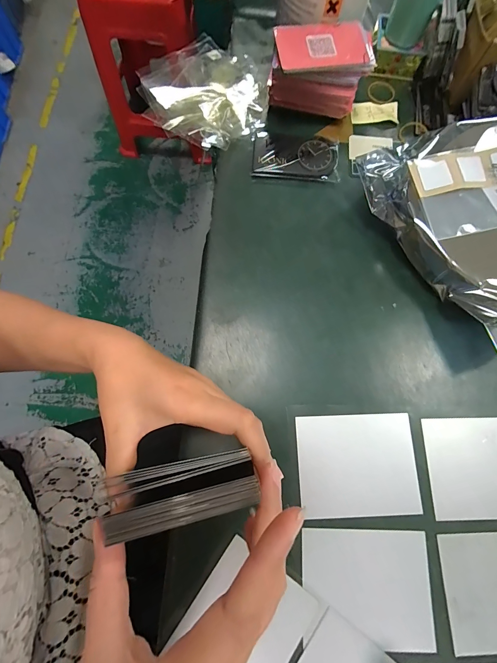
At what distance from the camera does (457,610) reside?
225 mm

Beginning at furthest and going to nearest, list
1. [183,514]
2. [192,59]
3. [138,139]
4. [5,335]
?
[138,139]
[192,59]
[5,335]
[183,514]

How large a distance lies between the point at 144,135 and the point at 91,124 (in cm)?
30.9

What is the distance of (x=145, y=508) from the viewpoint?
149 millimetres

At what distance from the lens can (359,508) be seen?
0.799 feet

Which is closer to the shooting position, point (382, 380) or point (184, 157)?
point (382, 380)

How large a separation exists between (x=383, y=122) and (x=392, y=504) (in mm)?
391

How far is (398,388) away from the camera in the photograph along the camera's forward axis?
263 millimetres

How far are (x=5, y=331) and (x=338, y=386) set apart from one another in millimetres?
287

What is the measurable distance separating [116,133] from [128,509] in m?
1.527

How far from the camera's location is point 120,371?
0.687ft

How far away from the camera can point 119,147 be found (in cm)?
120.9

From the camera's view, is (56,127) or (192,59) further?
(56,127)

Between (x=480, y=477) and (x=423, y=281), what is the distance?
0.588 ft

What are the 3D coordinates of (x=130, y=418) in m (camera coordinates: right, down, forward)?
(-0.080, 0.059, 0.199)

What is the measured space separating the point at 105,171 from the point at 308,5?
3.856 ft

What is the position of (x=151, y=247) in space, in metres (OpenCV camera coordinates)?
(-0.369, -0.318, 1.115)

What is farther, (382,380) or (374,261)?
(374,261)

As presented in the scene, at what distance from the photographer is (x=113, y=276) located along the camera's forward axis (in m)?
1.078

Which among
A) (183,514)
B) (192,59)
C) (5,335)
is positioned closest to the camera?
(183,514)

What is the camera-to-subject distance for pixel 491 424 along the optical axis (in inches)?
10.20

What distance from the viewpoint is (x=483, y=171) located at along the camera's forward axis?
26.4 centimetres

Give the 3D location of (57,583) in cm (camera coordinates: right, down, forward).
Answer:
(-17.8, 23.4, 27.3)
